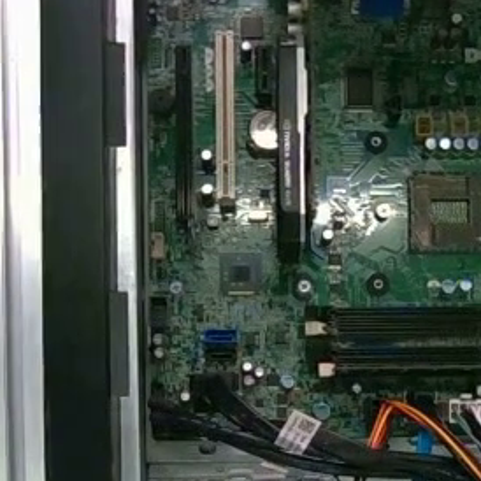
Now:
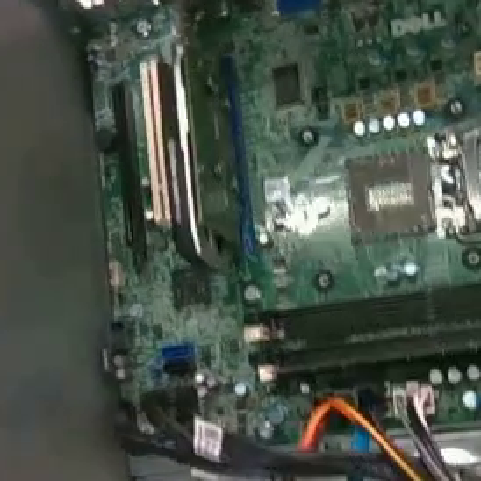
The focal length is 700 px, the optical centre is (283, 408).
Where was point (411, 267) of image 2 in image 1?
[465, 283]
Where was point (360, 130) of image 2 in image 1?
[431, 145]
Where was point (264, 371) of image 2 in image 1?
[324, 367]
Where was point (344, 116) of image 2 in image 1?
[417, 129]
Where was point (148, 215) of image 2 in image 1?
[205, 189]
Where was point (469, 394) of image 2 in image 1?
out of view
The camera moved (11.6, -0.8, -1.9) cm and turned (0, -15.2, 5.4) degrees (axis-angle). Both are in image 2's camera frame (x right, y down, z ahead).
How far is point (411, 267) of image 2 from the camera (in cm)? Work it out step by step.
In image 1: (465, 283)
Lens distortion: small
Corrected for the turn = (465, 283) rotated by (0, 15.2, -5.4) degrees = (668, 241)
Disparity in x = 668 - 411 = 257 px
Pixels from centre = 668 - 283 = 385 px
Depth = (focal length · move right - pixels from centre · move ahead) / disparity = (700 · 11.6 - 385 · (-1.9)) / 257 = (8120 - (-731.5)) / 257 = 8851.5 / 257 = 34.4 cm
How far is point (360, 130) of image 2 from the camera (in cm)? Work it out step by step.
In image 1: (431, 145)
Lens distortion: small
Corrected for the turn = (431, 145) rotated by (0, 15.2, -5.4) degrees = (612, 97)
Disparity in x = 612 - 360 = 252 px
Pixels from centre = 612 - 283 = 329 px
Depth = (focal length · move right - pixels from centre · move ahead) / disparity = (700 · 11.6 - 329 · (-1.9)) / 252 = (8120 - (-625.1)) / 252 = 8745.1 / 252 = 34.7 cm
